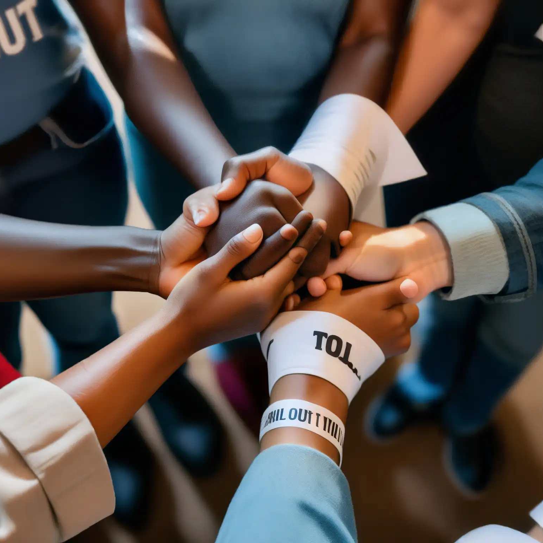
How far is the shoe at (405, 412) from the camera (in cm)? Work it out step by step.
Edges: (367, 435), (439, 403)
Physical size across the line of sight ≈ 17.1 cm
Apparent size = √((439 − 367)² + (435 − 403)²) = 79 px
Focal length ≈ 500 px
Depth = focal length × physical size ÷ apparent size = 500 × 17.1 ÷ 79 = 108.2 cm
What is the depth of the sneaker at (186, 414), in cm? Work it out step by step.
Edges: (163, 384), (217, 468)
Physical size across the line of sight ≈ 21.5 cm
Apparent size = √((217 − 163)² + (468 − 384)²) = 100 px
Depth = focal length × physical size ÷ apparent size = 500 × 21.5 ÷ 100 = 107.5 cm
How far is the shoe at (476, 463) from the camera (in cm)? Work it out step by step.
Edges: (472, 433), (472, 495)
Physical size across the line of sight ≈ 12.6 cm
Apparent size = 495 − 433 = 62 px
Depth = focal length × physical size ÷ apparent size = 500 × 12.6 ÷ 62 = 101.6 cm
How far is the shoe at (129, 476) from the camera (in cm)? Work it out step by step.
Edges: (124, 426), (140, 530)
Physical size across the line of sight ≈ 21.0 cm
Apparent size = √((140 − 124)² + (530 − 426)²) = 105 px
Depth = focal length × physical size ÷ apparent size = 500 × 21.0 ÷ 105 = 100.0 cm
